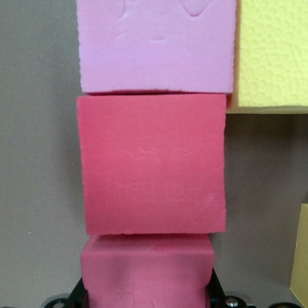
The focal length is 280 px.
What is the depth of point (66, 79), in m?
0.168
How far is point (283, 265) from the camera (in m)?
0.193
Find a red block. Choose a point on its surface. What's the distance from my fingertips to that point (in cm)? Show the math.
Where the fingertips would meet: at (150, 275), depth ≈ 16.4 cm
Red block: at (147, 296), depth ≈ 12.9 cm
Forward = object depth - fingertip depth = 12.9 - 16.4 = -3.5 cm
Right of the fingertips ≈ 0.1 cm
Down from the fingertips ≈ -0.3 cm
Total distance = √(forward² + right² + down²) = √((-3.5)² + 0.1² + (-0.3)²) = 3.5 cm
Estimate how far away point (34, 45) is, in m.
0.164
